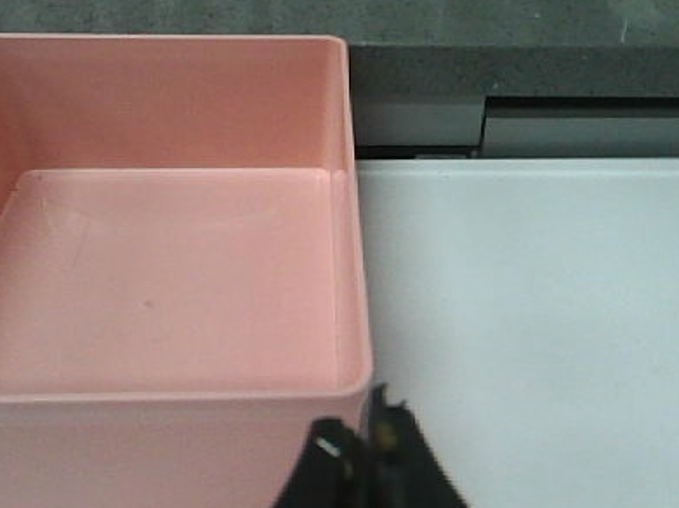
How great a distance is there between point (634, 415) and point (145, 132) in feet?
1.206

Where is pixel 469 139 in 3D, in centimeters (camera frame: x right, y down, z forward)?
(9.9, -8.7, 64.6)

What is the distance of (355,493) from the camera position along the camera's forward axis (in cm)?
9.4

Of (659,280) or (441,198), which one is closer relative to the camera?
(659,280)

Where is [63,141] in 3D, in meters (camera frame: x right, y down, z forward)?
(-0.192, -0.079, 0.600)

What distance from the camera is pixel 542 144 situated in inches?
25.43

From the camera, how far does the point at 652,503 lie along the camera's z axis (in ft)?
1.337

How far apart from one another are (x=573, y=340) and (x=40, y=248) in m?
0.333

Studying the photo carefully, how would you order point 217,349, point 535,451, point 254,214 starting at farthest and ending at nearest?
point 254,214 → point 217,349 → point 535,451

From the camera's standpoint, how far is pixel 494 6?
2.079 feet

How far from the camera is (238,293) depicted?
51.5 cm

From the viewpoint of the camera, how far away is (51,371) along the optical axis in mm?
464

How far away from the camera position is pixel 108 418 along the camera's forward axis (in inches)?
12.83

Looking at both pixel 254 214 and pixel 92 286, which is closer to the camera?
pixel 92 286

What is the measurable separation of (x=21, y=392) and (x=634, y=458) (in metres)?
0.316

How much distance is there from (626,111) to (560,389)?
0.261 meters

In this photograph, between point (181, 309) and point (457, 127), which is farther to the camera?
point (457, 127)

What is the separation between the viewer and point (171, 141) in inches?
23.72

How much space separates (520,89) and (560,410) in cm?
25.2

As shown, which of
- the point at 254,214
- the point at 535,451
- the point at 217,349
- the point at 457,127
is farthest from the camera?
the point at 457,127

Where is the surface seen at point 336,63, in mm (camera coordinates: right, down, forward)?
(-2, -126, 563)

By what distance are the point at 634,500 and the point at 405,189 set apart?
0.894ft

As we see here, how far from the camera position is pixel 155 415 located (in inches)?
12.80
